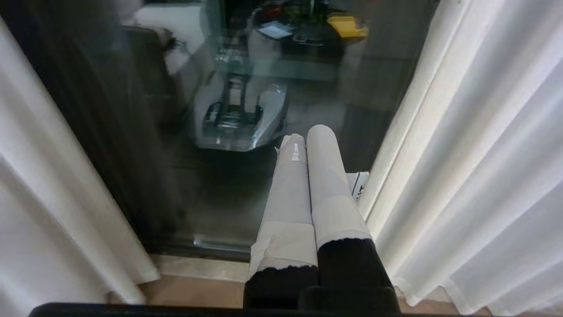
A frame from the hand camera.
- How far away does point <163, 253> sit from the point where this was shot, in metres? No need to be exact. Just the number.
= 1.15
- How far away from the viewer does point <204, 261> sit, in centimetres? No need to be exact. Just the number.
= 115
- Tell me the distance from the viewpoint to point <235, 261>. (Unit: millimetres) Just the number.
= 1154
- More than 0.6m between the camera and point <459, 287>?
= yes
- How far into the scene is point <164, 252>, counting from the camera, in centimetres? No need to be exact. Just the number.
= 115
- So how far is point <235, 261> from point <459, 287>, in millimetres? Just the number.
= 858
